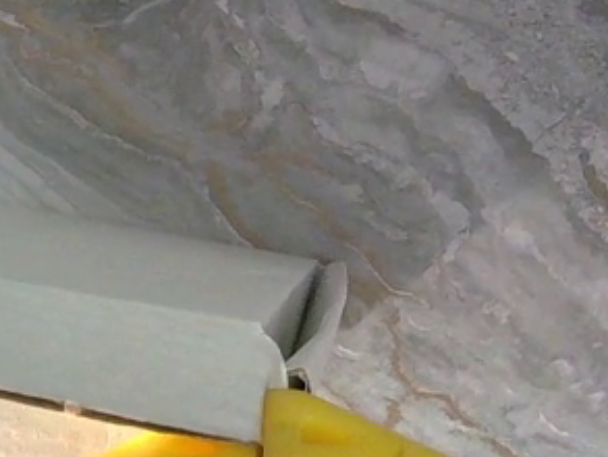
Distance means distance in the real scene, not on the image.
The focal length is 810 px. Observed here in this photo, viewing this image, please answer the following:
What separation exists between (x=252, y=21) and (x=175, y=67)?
0.087 feet

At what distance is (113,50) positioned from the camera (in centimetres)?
23.6

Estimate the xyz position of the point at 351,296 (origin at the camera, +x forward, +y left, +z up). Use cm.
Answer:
(23.4, -1.3, -1.8)

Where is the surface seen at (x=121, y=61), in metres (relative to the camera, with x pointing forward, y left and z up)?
(0.236, 0.055, 0.050)

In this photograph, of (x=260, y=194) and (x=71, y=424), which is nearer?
(x=71, y=424)

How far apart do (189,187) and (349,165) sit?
0.154 feet

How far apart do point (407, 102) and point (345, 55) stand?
0.02 meters

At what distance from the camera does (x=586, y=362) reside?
0.754 ft

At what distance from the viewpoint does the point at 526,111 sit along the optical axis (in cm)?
22.8

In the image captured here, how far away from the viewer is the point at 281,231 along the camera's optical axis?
0.769ft

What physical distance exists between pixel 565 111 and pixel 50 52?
0.496 feet

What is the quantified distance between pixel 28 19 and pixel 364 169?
0.367 ft

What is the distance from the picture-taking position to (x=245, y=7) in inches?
9.17

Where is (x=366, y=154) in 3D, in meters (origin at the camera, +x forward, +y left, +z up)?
(0.232, -0.017, 0.021)

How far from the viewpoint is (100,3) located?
236 millimetres

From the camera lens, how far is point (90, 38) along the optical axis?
237mm

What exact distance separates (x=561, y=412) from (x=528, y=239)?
0.05 meters

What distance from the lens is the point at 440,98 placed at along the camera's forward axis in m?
0.23

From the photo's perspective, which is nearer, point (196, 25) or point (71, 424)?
point (71, 424)

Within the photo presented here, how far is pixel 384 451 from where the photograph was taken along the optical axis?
8.0cm
